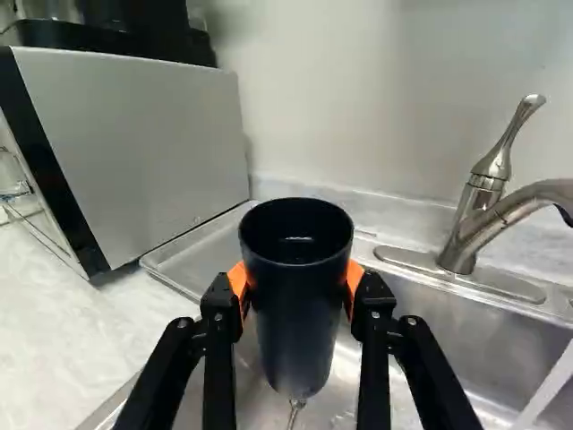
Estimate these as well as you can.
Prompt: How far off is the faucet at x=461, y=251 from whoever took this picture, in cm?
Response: 33.3 centimetres, roughly.

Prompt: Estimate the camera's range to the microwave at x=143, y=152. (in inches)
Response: About 13.2 inches.

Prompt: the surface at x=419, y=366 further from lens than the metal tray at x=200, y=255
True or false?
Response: false

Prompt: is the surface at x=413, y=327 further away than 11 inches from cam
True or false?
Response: false

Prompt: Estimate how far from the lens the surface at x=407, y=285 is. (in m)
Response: Around 0.375 metres.

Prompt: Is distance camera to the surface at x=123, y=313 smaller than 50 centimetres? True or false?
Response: true

